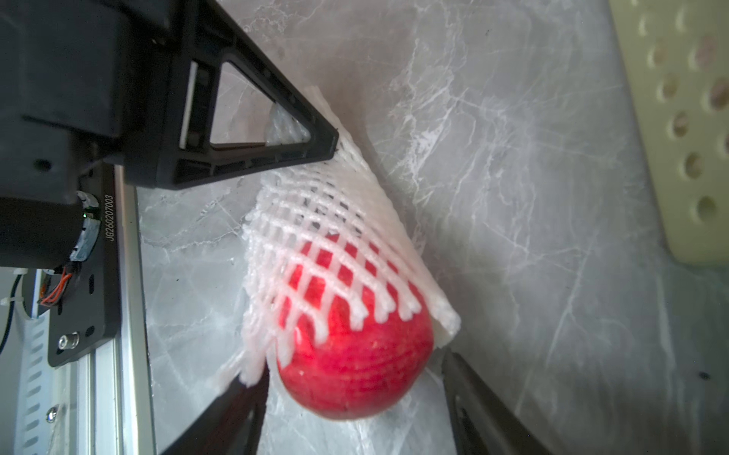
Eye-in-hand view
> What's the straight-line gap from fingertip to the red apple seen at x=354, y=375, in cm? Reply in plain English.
Straight-line range from the fingertips to the red apple seen at x=354, y=375: 1.8 centimetres.
